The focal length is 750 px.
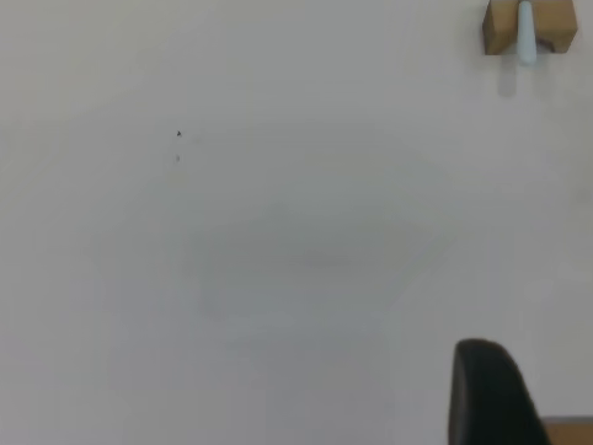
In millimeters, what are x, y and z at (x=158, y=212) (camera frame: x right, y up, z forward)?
(-97, 7, 533)

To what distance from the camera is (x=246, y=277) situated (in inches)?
20.08

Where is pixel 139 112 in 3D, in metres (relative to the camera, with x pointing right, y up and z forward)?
(-0.118, 0.083, 0.569)

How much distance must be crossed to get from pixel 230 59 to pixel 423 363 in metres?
0.28

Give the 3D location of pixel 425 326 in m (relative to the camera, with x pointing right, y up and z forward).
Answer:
(0.084, -0.068, 0.490)

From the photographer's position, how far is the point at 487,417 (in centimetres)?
9.9

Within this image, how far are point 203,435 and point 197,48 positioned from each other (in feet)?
0.97

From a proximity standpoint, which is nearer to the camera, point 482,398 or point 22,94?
point 482,398

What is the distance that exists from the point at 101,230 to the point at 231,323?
0.12 meters

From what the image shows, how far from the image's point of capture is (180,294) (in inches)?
19.96

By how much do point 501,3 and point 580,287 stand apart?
0.22 metres

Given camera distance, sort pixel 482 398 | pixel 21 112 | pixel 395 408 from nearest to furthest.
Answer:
pixel 482 398 → pixel 395 408 → pixel 21 112

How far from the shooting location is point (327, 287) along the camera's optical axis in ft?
1.65

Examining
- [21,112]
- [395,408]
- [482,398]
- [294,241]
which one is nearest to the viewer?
[482,398]

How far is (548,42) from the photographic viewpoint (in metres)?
0.57

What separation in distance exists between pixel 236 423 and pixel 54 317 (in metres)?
0.14

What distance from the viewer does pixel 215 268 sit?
0.51 metres

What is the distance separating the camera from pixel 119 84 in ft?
1.91

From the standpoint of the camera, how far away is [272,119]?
0.56m

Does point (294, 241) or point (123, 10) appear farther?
point (123, 10)

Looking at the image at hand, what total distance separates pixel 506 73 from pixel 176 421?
0.35 metres

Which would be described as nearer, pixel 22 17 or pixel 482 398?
pixel 482 398

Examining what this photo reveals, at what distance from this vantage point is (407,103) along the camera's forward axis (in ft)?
1.84
